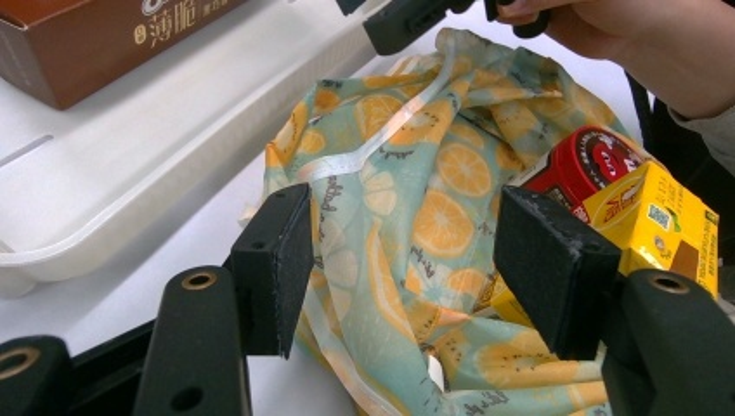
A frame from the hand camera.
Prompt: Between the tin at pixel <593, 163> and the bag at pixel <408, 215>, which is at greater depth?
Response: the tin

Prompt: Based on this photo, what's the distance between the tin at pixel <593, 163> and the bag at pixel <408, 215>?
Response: 5.2 inches

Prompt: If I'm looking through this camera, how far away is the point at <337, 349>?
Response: 5.3 inches

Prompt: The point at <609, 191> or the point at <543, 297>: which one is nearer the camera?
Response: the point at <543, 297>

